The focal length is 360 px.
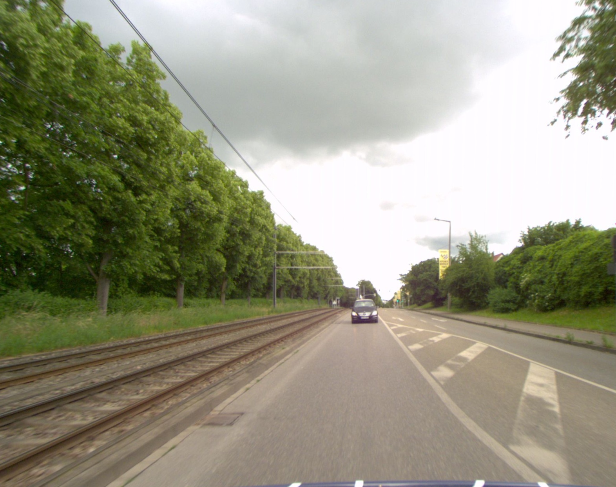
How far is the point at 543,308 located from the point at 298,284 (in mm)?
48074

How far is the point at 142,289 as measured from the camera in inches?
1135

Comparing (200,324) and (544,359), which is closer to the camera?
(544,359)

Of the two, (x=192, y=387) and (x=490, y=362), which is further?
(x=490, y=362)

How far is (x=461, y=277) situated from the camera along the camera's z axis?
3256 centimetres

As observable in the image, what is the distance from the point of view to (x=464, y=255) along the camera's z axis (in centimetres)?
3360

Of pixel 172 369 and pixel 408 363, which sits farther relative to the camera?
pixel 172 369

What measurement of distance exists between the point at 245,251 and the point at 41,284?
1720 cm

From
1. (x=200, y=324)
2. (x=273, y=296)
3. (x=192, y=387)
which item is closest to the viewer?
(x=192, y=387)

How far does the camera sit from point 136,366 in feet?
33.5

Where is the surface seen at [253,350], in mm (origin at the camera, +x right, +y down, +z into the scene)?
(-1955, 4007, 13314)

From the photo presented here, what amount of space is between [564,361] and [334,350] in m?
6.79

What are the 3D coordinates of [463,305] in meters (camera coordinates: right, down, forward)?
(18.38, 7.09, 39.09)

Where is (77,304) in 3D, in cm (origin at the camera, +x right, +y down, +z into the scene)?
(-1083, 309, 1869)

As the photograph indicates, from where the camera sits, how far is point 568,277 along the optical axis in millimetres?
18075

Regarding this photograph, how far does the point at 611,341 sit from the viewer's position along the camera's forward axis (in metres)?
11.1

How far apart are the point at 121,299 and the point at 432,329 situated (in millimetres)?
18146

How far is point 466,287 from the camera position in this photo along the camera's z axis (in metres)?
32.5

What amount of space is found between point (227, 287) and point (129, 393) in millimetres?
28946

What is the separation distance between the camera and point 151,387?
25.4 feet

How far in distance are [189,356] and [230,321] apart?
14.3 m

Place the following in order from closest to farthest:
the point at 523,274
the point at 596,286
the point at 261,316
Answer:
the point at 596,286, the point at 523,274, the point at 261,316

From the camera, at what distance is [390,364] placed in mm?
8506
